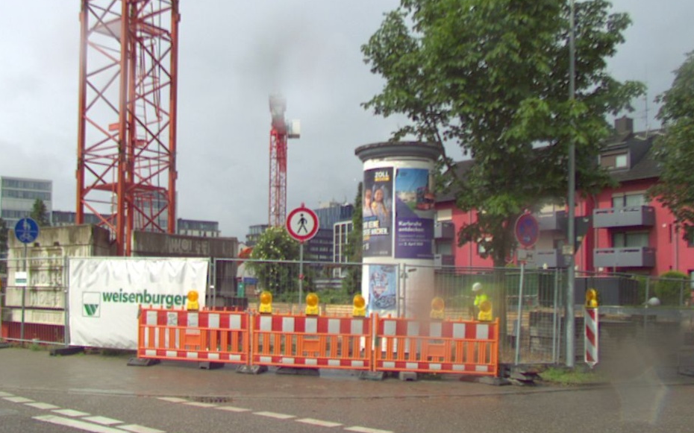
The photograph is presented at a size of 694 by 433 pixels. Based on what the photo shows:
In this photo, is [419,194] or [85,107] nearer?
[419,194]

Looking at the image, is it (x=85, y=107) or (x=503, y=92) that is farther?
(x=85, y=107)

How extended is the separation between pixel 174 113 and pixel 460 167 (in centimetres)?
878

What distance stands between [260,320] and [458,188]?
5.51 meters

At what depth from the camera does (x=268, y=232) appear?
5713cm

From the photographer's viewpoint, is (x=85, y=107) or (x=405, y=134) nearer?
(x=405, y=134)

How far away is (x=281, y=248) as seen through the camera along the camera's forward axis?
58053mm

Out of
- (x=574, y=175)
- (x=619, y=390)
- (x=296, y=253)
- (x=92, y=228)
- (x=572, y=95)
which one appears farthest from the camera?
(x=296, y=253)

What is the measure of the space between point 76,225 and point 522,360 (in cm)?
1240

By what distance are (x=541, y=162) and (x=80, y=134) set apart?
12.3 meters

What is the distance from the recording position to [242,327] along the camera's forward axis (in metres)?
13.2

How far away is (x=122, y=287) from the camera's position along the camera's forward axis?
551 inches

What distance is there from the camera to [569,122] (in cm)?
1532

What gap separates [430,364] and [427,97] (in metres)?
5.28

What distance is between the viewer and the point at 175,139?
69.2 feet

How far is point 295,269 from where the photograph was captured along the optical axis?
5786 centimetres

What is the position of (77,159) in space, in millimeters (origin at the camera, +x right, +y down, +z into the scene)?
(-7649, -1602, 20374)

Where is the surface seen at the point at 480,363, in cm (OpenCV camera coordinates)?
(262, 286, 1534)

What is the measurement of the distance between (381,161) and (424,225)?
55.3 inches

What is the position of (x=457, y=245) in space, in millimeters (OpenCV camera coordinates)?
(2246, 600, 15971)

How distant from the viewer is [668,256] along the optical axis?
53.9 m

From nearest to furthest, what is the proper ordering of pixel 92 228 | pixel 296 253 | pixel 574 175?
pixel 574 175
pixel 92 228
pixel 296 253

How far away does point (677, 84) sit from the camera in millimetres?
24775
